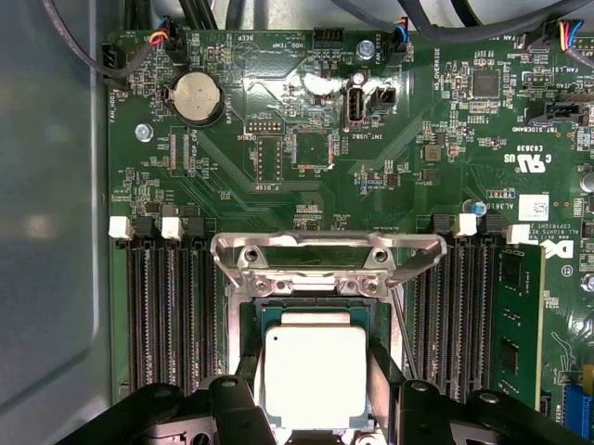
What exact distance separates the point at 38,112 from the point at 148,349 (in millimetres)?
102

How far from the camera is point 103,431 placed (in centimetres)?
8.1

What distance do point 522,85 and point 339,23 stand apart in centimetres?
8.5

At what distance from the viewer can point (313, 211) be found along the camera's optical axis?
6.27 inches

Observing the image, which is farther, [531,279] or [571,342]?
[571,342]

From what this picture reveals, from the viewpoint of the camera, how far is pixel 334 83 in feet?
0.514

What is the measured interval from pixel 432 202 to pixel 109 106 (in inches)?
5.75

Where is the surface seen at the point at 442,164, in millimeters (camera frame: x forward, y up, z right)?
(158, 28, 63)

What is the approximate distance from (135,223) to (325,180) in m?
0.080

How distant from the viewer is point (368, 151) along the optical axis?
158mm

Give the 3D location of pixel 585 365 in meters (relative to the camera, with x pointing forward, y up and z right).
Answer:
(0.157, -0.059, 0.125)

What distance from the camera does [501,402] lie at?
0.328 ft

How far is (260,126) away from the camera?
158 mm

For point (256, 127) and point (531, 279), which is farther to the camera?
point (256, 127)

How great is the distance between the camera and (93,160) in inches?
5.95

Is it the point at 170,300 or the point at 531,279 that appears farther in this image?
the point at 170,300

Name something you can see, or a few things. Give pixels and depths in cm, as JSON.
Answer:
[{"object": "open socket", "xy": [325, 288], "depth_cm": 15.4}, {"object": "memory stick", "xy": [516, 316], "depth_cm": 14.0}, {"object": "cpu", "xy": [316, 375], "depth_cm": 15.3}]

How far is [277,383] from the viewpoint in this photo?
0.155m
